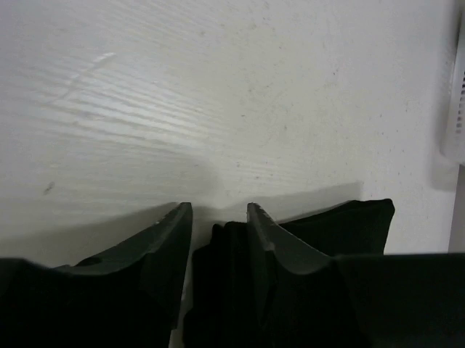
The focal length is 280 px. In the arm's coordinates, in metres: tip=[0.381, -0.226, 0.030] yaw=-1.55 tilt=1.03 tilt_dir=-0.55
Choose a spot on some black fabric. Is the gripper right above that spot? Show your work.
Black fabric: at (221, 283)
Where the gripper would land: (201, 206)
Gap right in the picture ≈ 0.012 m
Gap up in the picture ≈ -0.048 m
Picture right, in the arm's axes = (cos(yaw), sin(yaw)) = (cos(-1.55), sin(-1.55)) = (0.021, -1.000)
Picture up, in the arm's axes = (-sin(yaw), cos(yaw)) = (1.000, 0.021)
Move = gap right × picture right + gap up × picture up = 0.012 × (0.021, -1.000) + (-0.048) × (1.000, 0.021) = (-0.048, -0.013) m
Target = tip + move = (0.381, -0.226) + (-0.048, -0.013) = (0.333, -0.239) m
Length of the move = √((-0.048)² + (-0.013)²) = 0.050 m
Lined up (within 0.02 m)? 0.050 ≥ 0.02, so no
